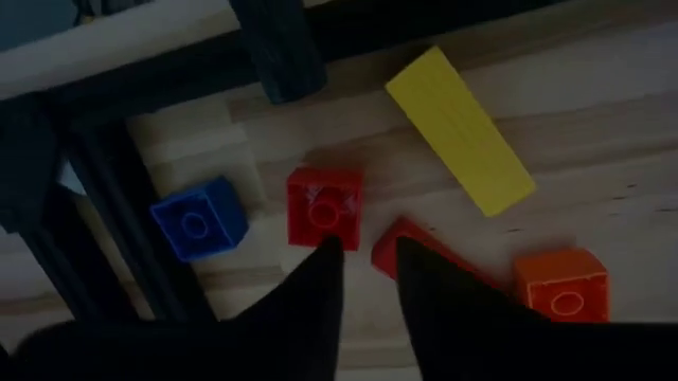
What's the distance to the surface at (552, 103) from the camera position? Roughly 13.8 centimetres.
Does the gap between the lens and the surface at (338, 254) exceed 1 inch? Yep.
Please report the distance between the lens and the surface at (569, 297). Roughly 14.9 centimetres.
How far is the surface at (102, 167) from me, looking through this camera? Roughly 15.8 centimetres.
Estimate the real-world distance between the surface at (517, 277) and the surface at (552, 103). Roughly 8.1 centimetres.
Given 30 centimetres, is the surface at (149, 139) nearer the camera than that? Yep.
